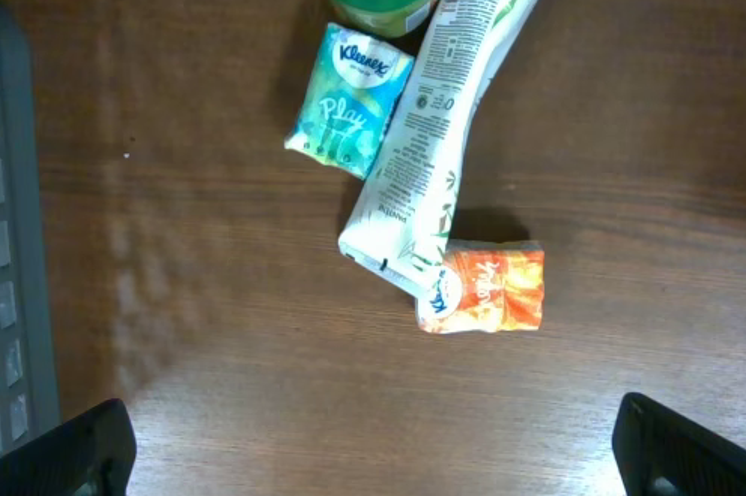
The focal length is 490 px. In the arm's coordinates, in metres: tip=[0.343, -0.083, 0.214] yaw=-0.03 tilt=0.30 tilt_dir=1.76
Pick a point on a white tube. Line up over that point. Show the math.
White tube: at (394, 236)
Going straight down, the gripper lands at: (398, 258)
Offset right in the image ≈ -0.002 m
Offset up in the image ≈ 0.013 m
Image right, in the arm's axes = (cos(yaw), sin(yaw)) = (cos(-0.03), sin(-0.03)) = (1.000, -0.030)
Image up, in the arm's axes = (-sin(yaw), cos(yaw)) = (0.030, 1.000)
Move = offset right · image right + offset up · image up = -0.002 · (1.000, -0.030) + 0.013 · (0.030, 1.000) = (-0.002, 0.013) m
Target = tip + move = (0.343, -0.083) + (-0.002, 0.013) = (0.341, -0.070) m
Length of the move = √((-0.002)² + 0.013²) = 0.013 m
Already lined up (within 0.02 m)? 0.013 < 0.02, so yes
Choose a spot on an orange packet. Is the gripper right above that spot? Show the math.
Orange packet: at (485, 298)
Going straight down, the gripper lands at: (398, 258)
Offset right in the image ≈ 0.052 m
Offset up in the image ≈ -0.024 m
Image right, in the arm's axes = (cos(yaw), sin(yaw)) = (cos(-0.03), sin(-0.03)) = (1.000, -0.030)
Image up, in the arm's axes = (-sin(yaw), cos(yaw)) = (0.030, 1.000)
Move = offset right · image right + offset up · image up = 0.052 · (1.000, -0.030) + (-0.024) · (0.030, 1.000) = (0.051, -0.026) m
Target = tip + move = (0.343, -0.083) + (0.051, -0.026) = (0.394, -0.109) m
Length of the move = √(0.051² + (-0.026)²) = 0.057 m
Lined up (within 0.02 m)? 0.057 ≥ 0.02, so no
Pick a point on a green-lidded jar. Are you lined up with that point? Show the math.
Green-lidded jar: at (387, 5)
Going straight down, the gripper lands at: (398, 258)
Offset right in the image ≈ -0.007 m
Offset up in the image ≈ 0.125 m
Image right, in the arm's axes = (cos(yaw), sin(yaw)) = (cos(-0.03), sin(-0.03)) = (1.000, -0.030)
Image up, in the arm's axes = (-sin(yaw), cos(yaw)) = (0.030, 1.000)
Move = offset right · image right + offset up · image up = -0.007 · (1.000, -0.030) + 0.125 · (0.030, 1.000) = (-0.003, 0.125) m
Target = tip + move = (0.343, -0.083) + (-0.003, 0.125) = (0.340, 0.042) m
Length of the move = √((-0.003)² + 0.125²) = 0.125 m
Lined up (within 0.02 m)? 0.125 ≥ 0.02, so no
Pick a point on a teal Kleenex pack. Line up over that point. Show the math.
Teal Kleenex pack: at (361, 71)
Going straight down, the gripper lands at: (398, 258)
Offset right in the image ≈ -0.022 m
Offset up in the image ≈ 0.103 m
Image right, in the arm's axes = (cos(yaw), sin(yaw)) = (cos(-0.03), sin(-0.03)) = (1.000, -0.030)
Image up, in the arm's axes = (-sin(yaw), cos(yaw)) = (0.030, 1.000)
Move = offset right · image right + offset up · image up = -0.022 · (1.000, -0.030) + 0.103 · (0.030, 1.000) = (-0.019, 0.104) m
Target = tip + move = (0.343, -0.083) + (-0.019, 0.104) = (0.324, 0.021) m
Length of the move = √((-0.019)² + 0.104²) = 0.106 m
Already lined up (within 0.02 m)? 0.106 ≥ 0.02, so no
